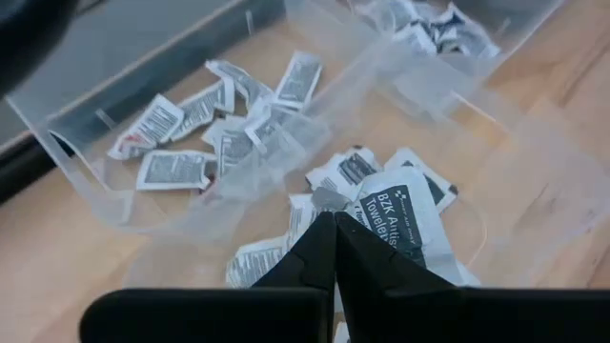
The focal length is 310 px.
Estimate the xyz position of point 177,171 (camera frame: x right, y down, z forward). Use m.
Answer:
(-0.092, -0.003, 0.220)

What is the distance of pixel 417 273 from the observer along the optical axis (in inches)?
2.50

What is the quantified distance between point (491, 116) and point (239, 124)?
0.20 metres

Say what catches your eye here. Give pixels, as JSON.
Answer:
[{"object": "packets", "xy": [398, 206]}]

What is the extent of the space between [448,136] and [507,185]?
5.6 cm

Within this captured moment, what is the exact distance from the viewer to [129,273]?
20.0 centimetres

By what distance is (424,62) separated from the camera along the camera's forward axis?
0.26 metres

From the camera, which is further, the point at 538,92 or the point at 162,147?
the point at 538,92

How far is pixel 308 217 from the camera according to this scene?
214 millimetres

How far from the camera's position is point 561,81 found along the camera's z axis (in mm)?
271

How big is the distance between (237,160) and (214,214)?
4.1 cm

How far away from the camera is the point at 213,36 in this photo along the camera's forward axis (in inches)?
10.17

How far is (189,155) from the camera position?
223mm

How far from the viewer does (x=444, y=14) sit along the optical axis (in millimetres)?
273

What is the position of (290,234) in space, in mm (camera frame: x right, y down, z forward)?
(-11, 41, 210)

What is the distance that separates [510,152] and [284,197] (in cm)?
18.1

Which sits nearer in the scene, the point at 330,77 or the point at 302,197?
the point at 302,197

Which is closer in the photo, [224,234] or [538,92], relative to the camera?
[224,234]
